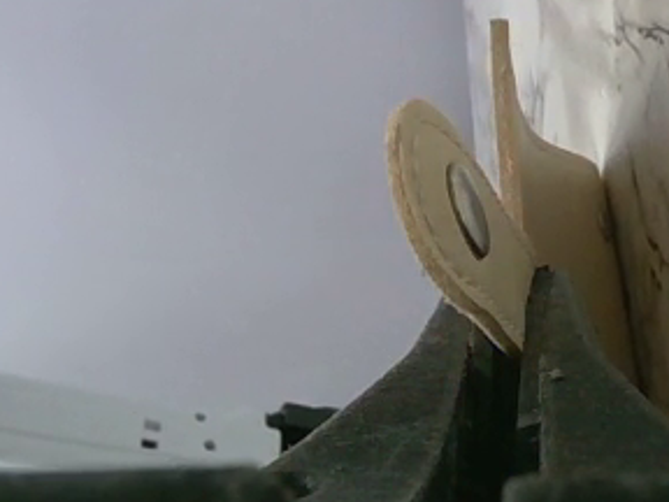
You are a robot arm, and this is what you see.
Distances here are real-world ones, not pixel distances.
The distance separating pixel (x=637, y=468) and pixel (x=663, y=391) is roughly 12.2 cm.
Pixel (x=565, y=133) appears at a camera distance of 27.8 cm.
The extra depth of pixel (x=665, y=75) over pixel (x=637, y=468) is 8.4 cm.
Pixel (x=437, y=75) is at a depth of 77.2 cm.
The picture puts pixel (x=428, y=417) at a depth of 8.9 cm.
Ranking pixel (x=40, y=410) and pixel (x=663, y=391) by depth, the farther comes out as pixel (x=40, y=410).
